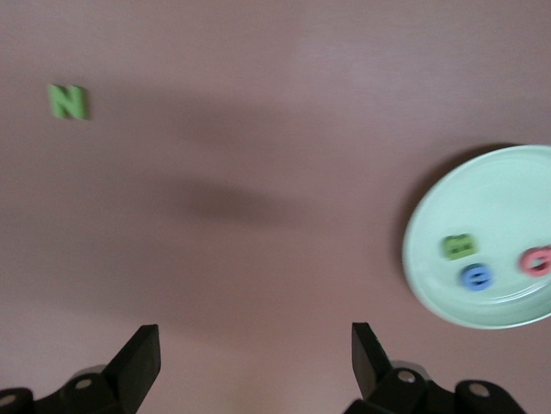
Which is farther from the spot the photo was taken from, the point at [383, 40] or the green letter at pixel [458, 246]? Reply in plain English.
Answer:
The green letter at pixel [458, 246], by depth.
Work out how far the mint green plate at pixel [499, 191] is from the camera's viewpoint. Reply in plain English.
Answer:
About 33.4 centimetres.
Please estimate how far the mint green plate at pixel [499, 191] lies from the point at [408, 52]. Reply in plain English.
Answer:
roughly 16.6 centimetres
Which is nearest the camera out of the point at [116, 318] and the point at [284, 123]? Reply in plain English.
Answer:
The point at [284, 123], I think.
the camera and the point at [424, 34] more than 10 centimetres apart?
Answer:
yes
